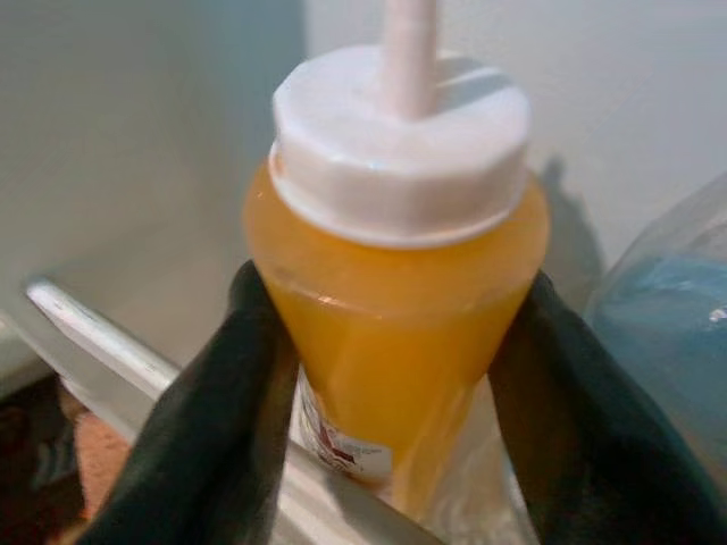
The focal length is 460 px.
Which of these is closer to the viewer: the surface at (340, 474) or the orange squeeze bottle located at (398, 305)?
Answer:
The orange squeeze bottle located at (398, 305).
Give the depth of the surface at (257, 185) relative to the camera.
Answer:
Approx. 71 millimetres.
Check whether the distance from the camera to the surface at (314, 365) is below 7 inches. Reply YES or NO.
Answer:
YES.
